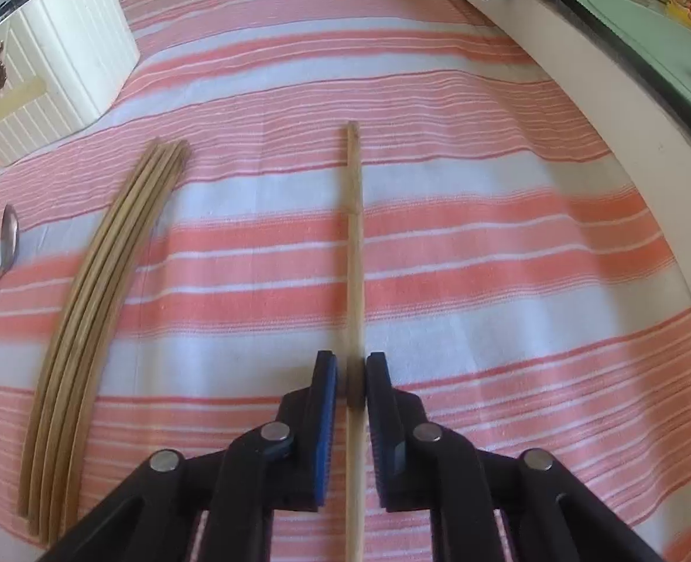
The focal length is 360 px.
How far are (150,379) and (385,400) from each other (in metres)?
0.10

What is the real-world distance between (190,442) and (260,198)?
11.3 centimetres

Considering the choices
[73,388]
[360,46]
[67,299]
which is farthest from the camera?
[360,46]

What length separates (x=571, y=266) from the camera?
5.46 inches

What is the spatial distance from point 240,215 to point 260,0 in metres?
0.30

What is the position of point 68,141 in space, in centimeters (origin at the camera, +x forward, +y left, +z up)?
(21.0, 22.5, 10.9)

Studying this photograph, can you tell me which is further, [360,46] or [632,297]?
[360,46]

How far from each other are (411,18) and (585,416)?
32.5cm

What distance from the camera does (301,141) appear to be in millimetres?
182

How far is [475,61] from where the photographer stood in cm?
21.7

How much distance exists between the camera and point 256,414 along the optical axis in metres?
0.12

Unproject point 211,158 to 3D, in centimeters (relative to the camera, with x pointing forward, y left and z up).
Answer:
(18.2, 7.4, 6.7)

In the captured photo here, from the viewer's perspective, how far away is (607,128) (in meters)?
0.16

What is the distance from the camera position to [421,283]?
0.467 feet

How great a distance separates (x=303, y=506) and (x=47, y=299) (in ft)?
0.59

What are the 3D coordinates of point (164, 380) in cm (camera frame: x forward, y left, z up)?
(12.8, 7.3, -4.0)

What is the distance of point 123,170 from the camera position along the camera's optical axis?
0.19 meters

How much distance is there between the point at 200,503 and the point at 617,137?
0.802 feet

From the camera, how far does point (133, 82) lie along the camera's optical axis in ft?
0.77

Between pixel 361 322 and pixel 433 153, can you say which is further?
pixel 433 153

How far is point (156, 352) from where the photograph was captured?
5.26 inches

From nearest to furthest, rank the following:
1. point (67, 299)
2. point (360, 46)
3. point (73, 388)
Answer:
point (73, 388), point (67, 299), point (360, 46)
